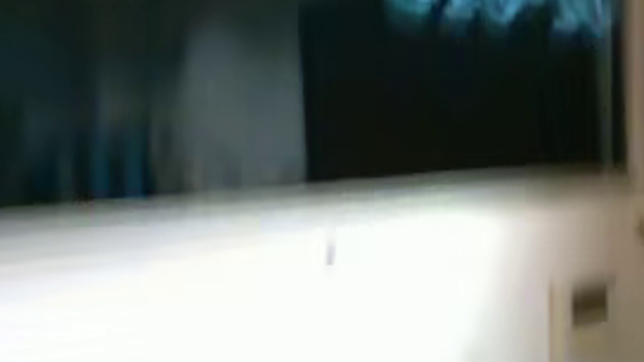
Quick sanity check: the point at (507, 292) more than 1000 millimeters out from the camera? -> nope
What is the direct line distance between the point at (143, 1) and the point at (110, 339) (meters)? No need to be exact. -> My estimate is 0.27 meters.
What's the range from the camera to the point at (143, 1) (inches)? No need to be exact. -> Roughly 25 inches.
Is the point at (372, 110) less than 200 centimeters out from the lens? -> yep
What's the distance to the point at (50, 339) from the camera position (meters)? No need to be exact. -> 0.61 meters or so.
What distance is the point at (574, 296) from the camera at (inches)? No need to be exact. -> Its depth is about 34 inches.
